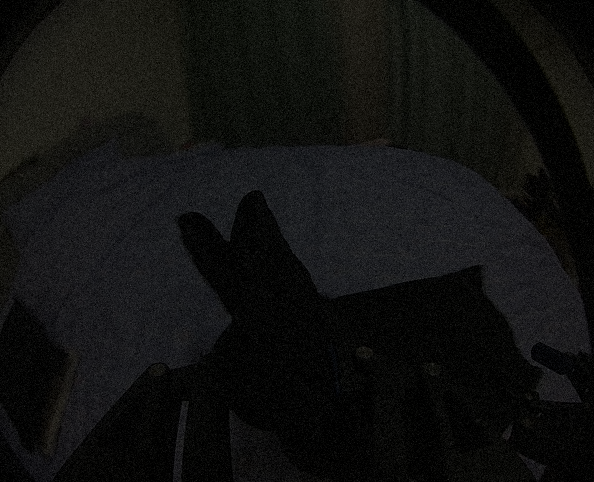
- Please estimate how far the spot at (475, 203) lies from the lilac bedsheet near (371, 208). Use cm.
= 44.0
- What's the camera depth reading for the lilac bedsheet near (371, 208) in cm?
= 52.8
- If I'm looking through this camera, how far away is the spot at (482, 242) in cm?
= 41.3
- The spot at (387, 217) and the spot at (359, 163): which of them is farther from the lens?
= spot at (359, 163)
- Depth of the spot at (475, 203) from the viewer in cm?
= 58.4
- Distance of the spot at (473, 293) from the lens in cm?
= 29.8
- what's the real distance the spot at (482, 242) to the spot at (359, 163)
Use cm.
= 54.6
